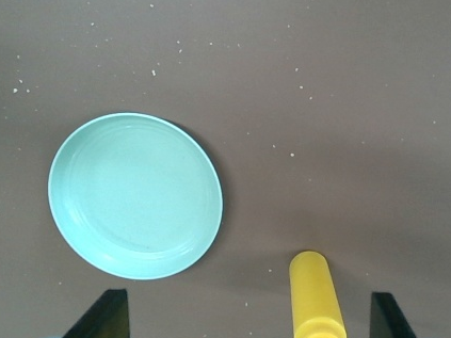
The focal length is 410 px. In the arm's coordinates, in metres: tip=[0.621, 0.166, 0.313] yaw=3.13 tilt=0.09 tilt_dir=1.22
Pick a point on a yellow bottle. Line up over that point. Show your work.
Yellow bottle: pixel (319, 311)
Spot straight below the gripper: (277, 149)
Offset right in the image: about 0.041 m
Offset up in the image: about -0.130 m
Image right, in the arm's axes = (cos(yaw), sin(yaw)) = (cos(3.13), sin(3.13)) = (-1.000, 0.012)
Image up, in the arm's axes = (-sin(yaw), cos(yaw)) = (-0.012, -1.000)
Move = offset right * image right + offset up * image up = 0.041 * (-1.000, 0.012) + (-0.130) * (-0.012, -1.000) = (-0.039, 0.130) m
Target = tip + move = (0.621, 0.166) + (-0.039, 0.130) = (0.582, 0.296) m
Length of the move = sqrt((-0.039)^2 + 0.130^2) = 0.136 m
Lined up before moving (within 0.02 m)? 0.136 >= 0.02, so no
